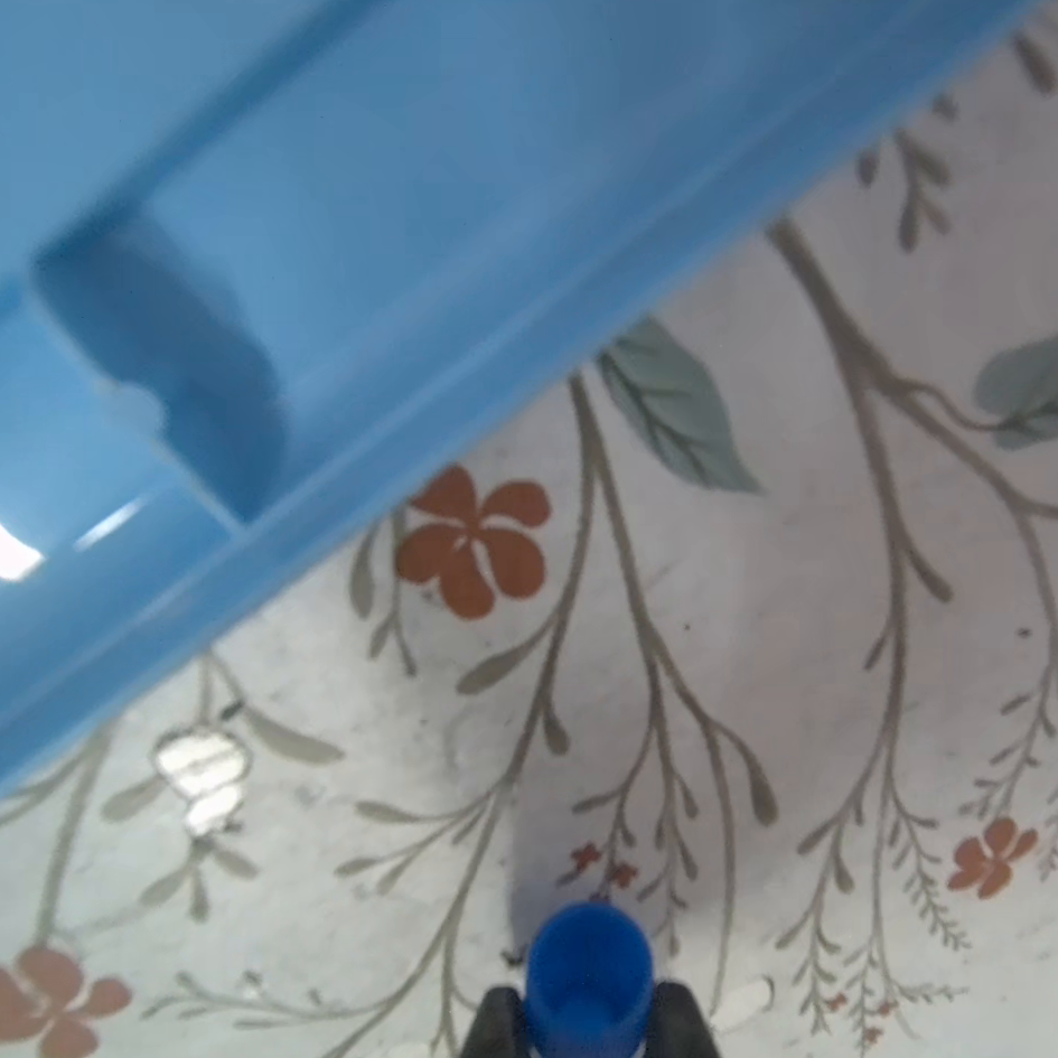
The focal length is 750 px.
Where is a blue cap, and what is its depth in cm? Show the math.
Position in the image: (592, 970)
Edges: (526, 990), (652, 990)
Size in pixels = 652 - 526 = 126 px
Actual size ≈ 1.5 cm
Depth = focal length * actual size / size in pixels = 750 * 1.5 / 126 = 8.9 cm
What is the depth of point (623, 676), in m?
0.084
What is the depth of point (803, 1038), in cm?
12.3
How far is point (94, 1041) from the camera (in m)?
0.095
